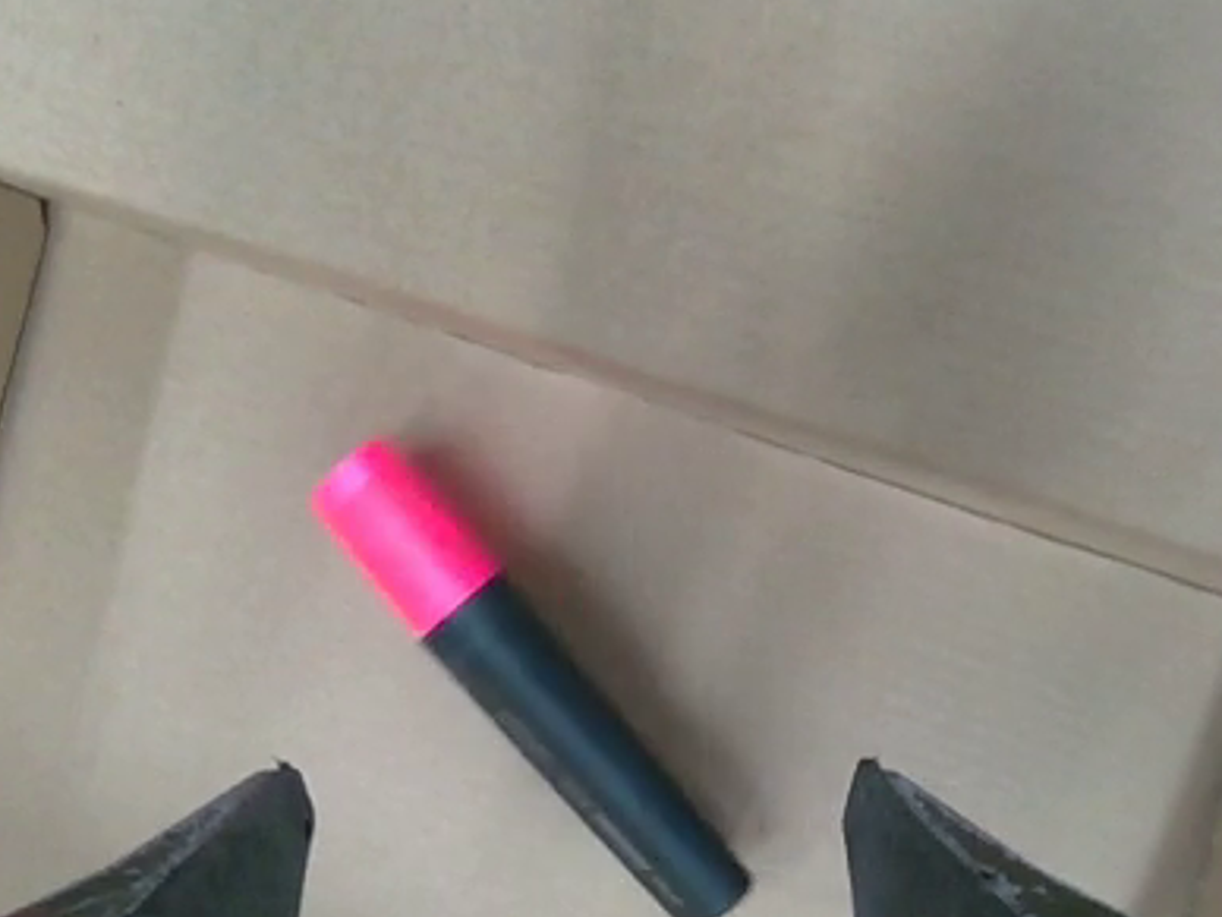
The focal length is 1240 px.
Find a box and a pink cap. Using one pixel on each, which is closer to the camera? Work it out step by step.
Box: at (562, 200), depth ≈ 15.3 cm
Pink cap: at (423, 556), depth ≈ 21.7 cm
Compare the depths: 15.3 < 21.7
Closer: box
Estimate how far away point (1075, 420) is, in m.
0.155
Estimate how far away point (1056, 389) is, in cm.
15.3
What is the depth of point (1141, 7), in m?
0.121
